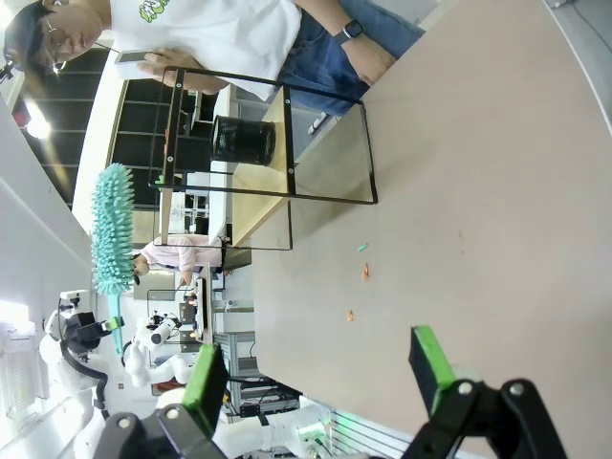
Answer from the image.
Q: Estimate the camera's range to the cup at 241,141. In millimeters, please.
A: 564 millimeters
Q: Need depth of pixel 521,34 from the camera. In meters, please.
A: 0.292 meters
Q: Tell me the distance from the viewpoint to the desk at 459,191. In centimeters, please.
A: 40.3 centimeters
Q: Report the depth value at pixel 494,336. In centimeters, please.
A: 34.1 centimeters
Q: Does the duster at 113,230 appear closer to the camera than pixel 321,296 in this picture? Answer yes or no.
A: yes
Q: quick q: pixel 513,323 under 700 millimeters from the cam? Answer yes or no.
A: yes
